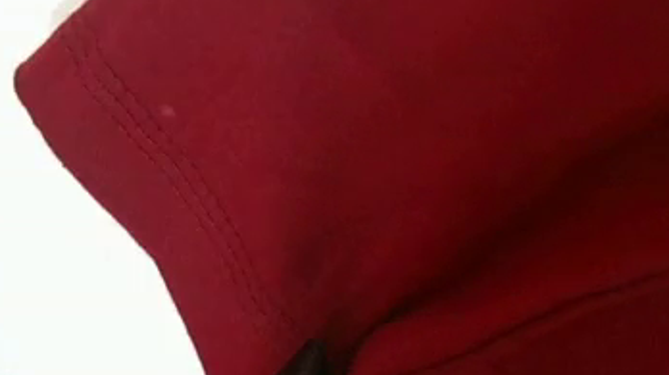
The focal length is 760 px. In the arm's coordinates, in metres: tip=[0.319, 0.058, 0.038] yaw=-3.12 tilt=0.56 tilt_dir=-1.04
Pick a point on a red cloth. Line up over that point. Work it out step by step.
Red cloth: pixel (571, 108)
Where the gripper would land: (356, 333)
Offset right in the picture: about 0.038 m
Offset up in the picture: about 0.047 m
Picture right, in the arm's axes = (cos(yaw), sin(yaw)) = (cos(-3.12), sin(-3.12)) = (-1.000, -0.022)
Picture up, in the arm's axes = (-sin(yaw), cos(yaw)) = (0.022, -1.000)
Move = offset right * picture right + offset up * picture up = 0.038 * (-1.000, -0.022) + 0.047 * (0.022, -1.000) = (-0.037, -0.048) m
Target = tip + move = (0.319, 0.058) + (-0.037, -0.048) = (0.282, 0.010) m
Distance to move = sqrt((-0.037)^2 + (-0.048)^2) = 0.061 m
Already lined up (within 0.02 m)? 0.061 >= 0.02, so no
